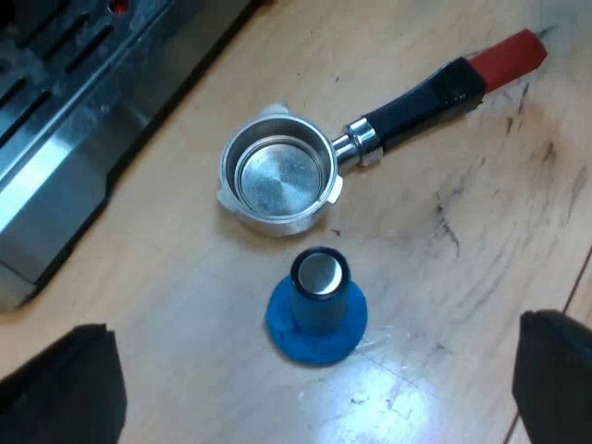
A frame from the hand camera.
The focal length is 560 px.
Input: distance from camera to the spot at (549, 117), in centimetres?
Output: Depth: 34.0 cm.
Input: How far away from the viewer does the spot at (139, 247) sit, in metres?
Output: Around 0.305 m.
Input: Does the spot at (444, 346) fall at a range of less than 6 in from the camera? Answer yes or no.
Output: No
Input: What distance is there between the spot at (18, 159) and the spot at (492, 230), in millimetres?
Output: About 243 mm.
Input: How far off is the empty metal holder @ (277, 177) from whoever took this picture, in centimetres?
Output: 29.9 cm, roughly.
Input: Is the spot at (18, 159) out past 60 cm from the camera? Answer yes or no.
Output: No
